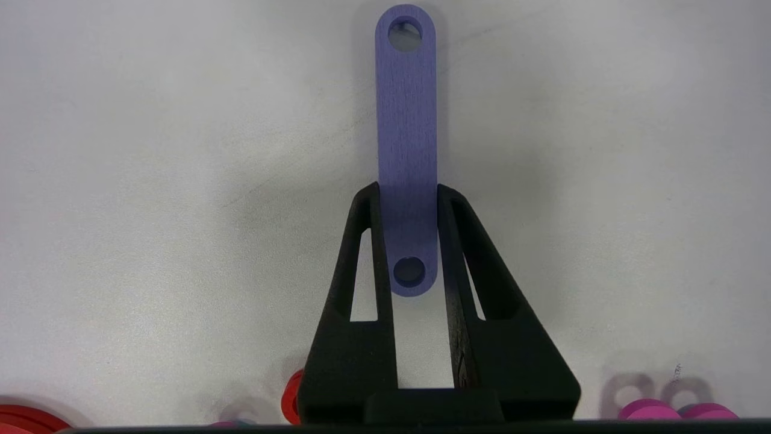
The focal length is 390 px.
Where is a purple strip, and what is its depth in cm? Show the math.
Pixel: (406, 120)
Edge pixels: (378, 151), (437, 150)
Size in the image = sqrt((437 - 378)^2 + (151 - 150)^2) = 59 px
True size: about 1.7 cm
Depth = focal length * true size / size in the image = 390 * 1.7 / 59 = 11.2 cm
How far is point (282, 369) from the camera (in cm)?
13.5
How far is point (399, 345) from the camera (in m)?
0.13
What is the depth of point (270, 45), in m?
0.12
